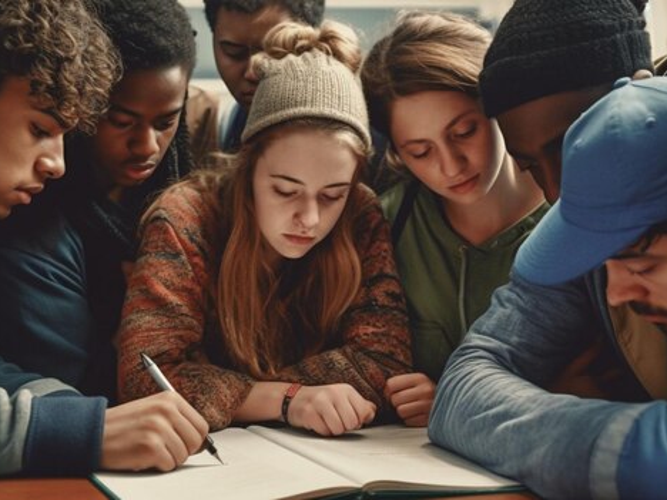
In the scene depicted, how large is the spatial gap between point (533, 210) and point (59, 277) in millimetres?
711

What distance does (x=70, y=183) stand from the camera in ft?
4.65

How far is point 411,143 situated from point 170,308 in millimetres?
425

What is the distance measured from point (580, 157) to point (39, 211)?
799mm

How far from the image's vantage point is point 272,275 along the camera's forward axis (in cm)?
141

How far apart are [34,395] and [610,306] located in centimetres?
68

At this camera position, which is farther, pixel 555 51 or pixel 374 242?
pixel 374 242

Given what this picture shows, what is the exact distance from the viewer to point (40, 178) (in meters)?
1.16

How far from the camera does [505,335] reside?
1.16m

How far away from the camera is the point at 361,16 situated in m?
3.20

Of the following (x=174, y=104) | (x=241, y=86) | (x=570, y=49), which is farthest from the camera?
(x=241, y=86)

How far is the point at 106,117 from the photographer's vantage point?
1.40 m

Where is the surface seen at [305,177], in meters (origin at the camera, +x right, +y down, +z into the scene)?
(-0.04, -0.10, 1.33)

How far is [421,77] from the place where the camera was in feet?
4.49

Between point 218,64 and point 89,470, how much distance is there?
3.40ft

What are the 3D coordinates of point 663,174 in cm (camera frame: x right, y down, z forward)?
(30, -7, 88)

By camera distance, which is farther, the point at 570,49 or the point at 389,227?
the point at 389,227

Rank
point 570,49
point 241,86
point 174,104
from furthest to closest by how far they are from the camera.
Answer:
point 241,86
point 174,104
point 570,49

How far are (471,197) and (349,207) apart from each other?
19 centimetres

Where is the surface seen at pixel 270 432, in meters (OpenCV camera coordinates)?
(-0.08, 0.24, 1.24)

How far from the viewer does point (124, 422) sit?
1.03 m

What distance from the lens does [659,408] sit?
88 centimetres

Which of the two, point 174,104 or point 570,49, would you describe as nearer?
point 570,49
